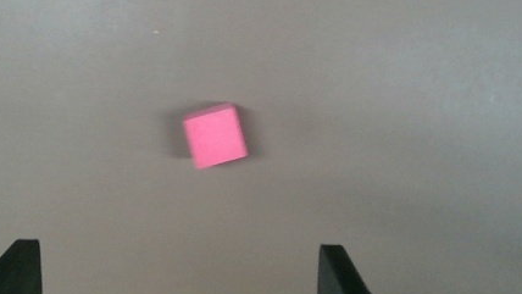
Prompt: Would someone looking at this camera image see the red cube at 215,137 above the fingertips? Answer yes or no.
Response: yes

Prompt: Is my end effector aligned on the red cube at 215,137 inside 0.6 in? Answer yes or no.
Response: no

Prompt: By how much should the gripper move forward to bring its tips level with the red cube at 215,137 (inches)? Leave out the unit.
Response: 15

